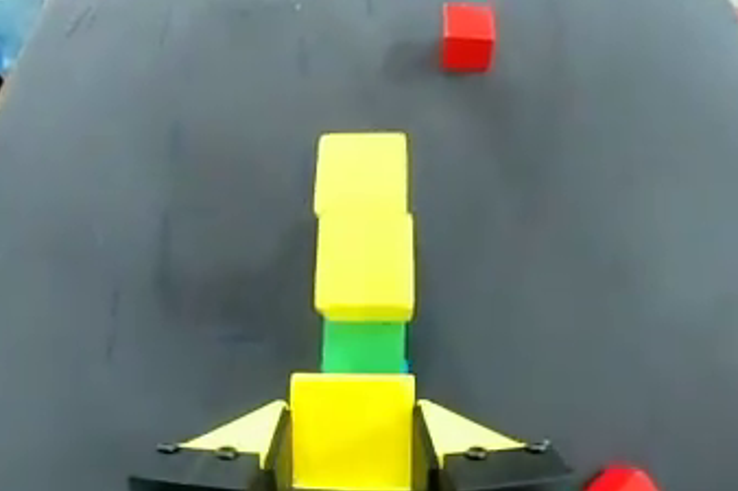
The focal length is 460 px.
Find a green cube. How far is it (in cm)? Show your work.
Pixel: (356, 345)
Edge pixels: (324, 346), (405, 349)
Size in the image = √((405 − 324)² + (349 − 346)²) = 81 px
Real size ≈ 2.9 cm
Depth = focal length × real size ÷ size in the image = 460 × 2.9 ÷ 81 = 16.5 cm
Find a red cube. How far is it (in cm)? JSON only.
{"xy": [468, 22], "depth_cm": 24.6}
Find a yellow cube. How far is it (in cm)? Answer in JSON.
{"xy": [352, 420], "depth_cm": 10.4}
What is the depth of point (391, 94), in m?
0.270
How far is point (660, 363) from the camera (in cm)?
19.8
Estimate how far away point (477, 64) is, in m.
0.262
